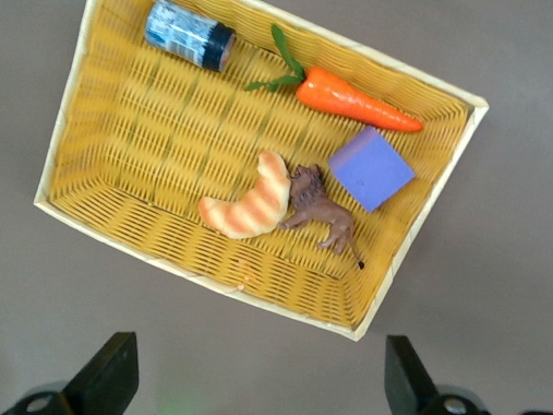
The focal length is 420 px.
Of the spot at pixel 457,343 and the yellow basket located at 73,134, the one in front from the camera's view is the yellow basket located at 73,134.
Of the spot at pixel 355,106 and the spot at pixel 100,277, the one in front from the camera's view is the spot at pixel 355,106.
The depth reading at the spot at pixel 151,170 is fifty centimetres.
